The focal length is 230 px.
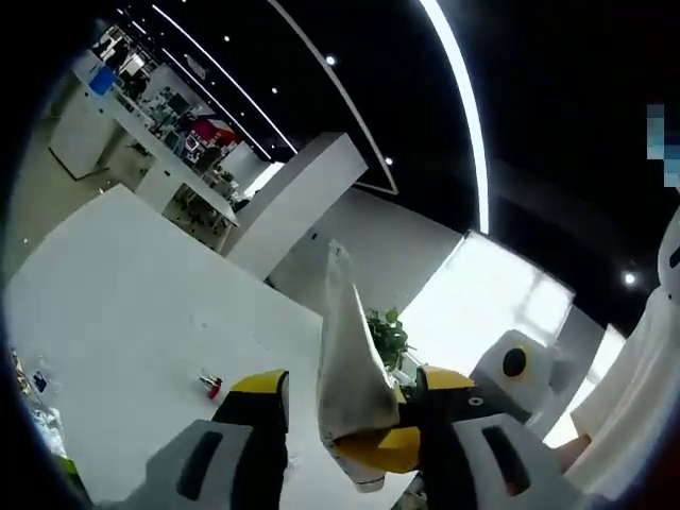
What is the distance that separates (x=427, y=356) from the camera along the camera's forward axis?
2.228m

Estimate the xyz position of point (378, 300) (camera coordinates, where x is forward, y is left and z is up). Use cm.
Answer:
(277.4, -35.9, -38.6)

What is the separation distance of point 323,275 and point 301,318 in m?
2.125

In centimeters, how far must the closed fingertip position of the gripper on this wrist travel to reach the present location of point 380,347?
98.7

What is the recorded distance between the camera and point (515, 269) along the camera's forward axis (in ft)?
7.021

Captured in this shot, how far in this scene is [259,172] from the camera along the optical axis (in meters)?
5.169

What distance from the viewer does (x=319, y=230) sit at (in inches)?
149.77

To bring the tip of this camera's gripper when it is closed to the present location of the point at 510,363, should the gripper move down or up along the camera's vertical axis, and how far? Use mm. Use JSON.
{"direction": "down", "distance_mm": 21}

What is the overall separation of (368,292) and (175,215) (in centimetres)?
286.0

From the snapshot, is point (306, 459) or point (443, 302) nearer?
point (306, 459)

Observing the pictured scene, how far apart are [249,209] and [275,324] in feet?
7.729

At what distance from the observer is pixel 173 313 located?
40.0 cm

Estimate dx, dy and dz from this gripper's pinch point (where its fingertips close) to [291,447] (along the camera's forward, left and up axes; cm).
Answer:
(20.9, 11.4, -30.6)

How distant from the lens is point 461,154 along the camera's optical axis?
1920 millimetres

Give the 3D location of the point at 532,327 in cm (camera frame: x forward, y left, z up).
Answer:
(177.5, -198.3, -63.4)

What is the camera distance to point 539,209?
62.26 inches

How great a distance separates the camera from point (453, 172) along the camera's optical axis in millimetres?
2234

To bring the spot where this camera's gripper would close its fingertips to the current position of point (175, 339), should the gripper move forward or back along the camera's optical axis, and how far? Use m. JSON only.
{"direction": "forward", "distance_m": 0.223}

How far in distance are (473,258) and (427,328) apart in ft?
3.389

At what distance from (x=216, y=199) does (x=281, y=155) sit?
11.215ft

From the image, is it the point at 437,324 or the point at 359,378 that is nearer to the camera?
the point at 359,378

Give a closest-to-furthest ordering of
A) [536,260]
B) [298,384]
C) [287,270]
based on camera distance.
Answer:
[298,384] → [536,260] → [287,270]

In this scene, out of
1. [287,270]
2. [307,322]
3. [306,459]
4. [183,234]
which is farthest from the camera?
[287,270]

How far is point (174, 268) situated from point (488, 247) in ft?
9.765

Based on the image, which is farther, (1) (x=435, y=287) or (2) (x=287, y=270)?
(2) (x=287, y=270)

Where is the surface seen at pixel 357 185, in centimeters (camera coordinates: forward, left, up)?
(393.7, -13.9, 154.2)

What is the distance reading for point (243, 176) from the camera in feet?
16.063
